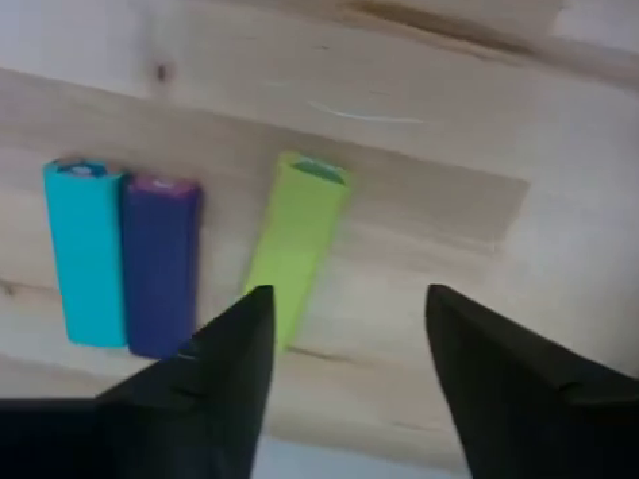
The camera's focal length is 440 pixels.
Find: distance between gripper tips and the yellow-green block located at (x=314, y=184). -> 47 mm
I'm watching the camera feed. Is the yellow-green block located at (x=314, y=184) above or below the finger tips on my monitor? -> above
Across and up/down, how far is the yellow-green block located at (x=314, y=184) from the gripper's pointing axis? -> 12 mm to the left / 21 mm up
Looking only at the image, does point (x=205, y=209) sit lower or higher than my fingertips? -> higher
